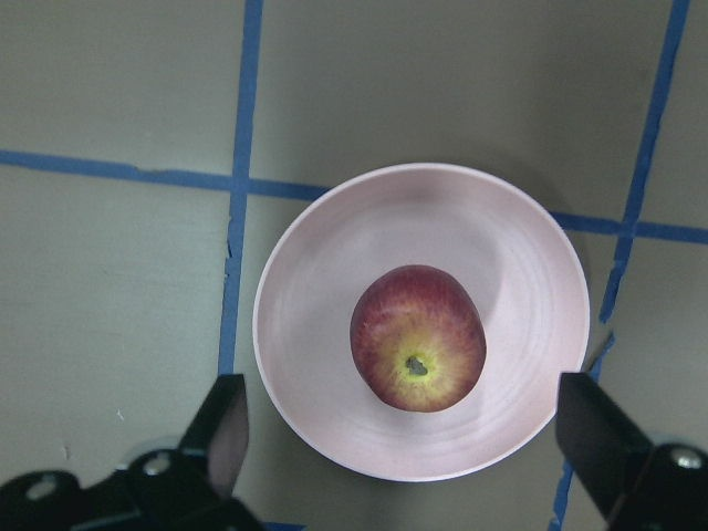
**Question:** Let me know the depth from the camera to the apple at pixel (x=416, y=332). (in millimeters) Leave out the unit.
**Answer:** 254

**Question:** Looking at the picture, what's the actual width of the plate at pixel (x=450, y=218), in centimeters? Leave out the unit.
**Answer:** 19.4

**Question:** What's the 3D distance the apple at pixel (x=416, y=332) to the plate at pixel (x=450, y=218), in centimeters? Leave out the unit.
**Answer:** 8.3

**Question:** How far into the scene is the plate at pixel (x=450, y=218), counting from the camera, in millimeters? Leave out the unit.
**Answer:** 305

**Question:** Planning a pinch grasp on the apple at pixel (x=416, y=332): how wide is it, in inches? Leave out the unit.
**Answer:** 2.7

